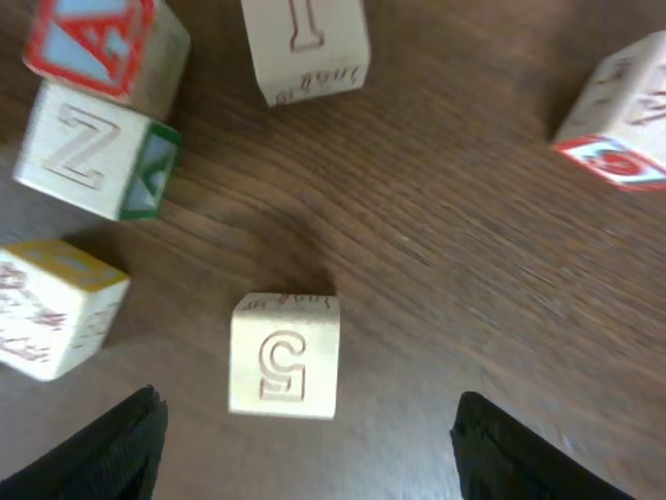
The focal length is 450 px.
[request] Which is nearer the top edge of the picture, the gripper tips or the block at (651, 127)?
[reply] The block at (651, 127).
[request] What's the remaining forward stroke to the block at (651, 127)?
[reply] 1.9 inches.
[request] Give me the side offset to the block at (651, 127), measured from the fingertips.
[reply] Right: 3.5 inches.
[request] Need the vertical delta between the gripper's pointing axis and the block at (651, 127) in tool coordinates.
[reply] Up: 2.0 inches.
